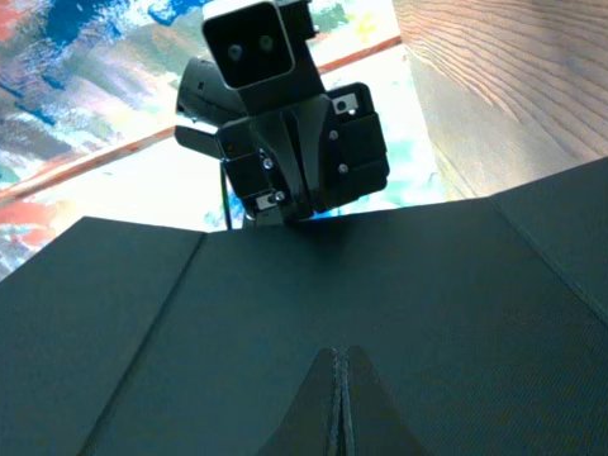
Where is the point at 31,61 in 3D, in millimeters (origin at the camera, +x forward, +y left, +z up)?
(1102, 698, 429)

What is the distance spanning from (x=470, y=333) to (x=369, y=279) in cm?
5.4

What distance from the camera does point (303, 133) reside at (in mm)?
225

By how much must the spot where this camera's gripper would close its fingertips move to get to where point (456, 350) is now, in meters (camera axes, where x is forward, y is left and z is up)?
(0.053, -0.049, -0.011)

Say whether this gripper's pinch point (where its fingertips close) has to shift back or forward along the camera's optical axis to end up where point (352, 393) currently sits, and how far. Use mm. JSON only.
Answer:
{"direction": "back", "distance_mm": 25}

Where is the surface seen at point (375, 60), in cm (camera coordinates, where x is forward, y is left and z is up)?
(109.5, -19.5, 45.4)

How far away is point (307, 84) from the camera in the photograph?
0.25 m

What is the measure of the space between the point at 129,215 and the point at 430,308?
134.0cm

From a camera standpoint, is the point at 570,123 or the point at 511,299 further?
the point at 570,123

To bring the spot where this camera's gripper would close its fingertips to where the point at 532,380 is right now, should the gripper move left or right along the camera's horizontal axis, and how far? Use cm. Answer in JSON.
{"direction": "right", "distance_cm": 6.8}

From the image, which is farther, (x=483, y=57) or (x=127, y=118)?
(x=127, y=118)

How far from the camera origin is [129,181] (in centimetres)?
129.5

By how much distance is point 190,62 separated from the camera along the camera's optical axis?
0.33 m

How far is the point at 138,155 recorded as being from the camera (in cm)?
124.7

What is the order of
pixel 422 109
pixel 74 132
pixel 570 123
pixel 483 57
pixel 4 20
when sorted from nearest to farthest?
1. pixel 570 123
2. pixel 483 57
3. pixel 422 109
4. pixel 4 20
5. pixel 74 132

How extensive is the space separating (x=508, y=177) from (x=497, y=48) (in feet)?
0.51

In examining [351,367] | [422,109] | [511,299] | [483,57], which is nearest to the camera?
[351,367]

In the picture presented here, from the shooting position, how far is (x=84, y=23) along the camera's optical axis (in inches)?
41.17

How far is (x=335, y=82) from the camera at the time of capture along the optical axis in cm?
113.4

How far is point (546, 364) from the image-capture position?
0.436ft

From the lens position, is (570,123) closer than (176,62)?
Yes

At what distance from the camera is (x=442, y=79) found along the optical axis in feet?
1.90

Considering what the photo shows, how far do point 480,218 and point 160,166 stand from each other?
46.85 inches

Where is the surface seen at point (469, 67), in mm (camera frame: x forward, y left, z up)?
(442, -184, 179)

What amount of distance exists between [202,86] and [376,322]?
24.2 cm

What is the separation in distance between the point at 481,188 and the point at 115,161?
3.506 ft

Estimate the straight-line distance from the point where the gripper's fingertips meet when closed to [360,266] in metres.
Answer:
0.11
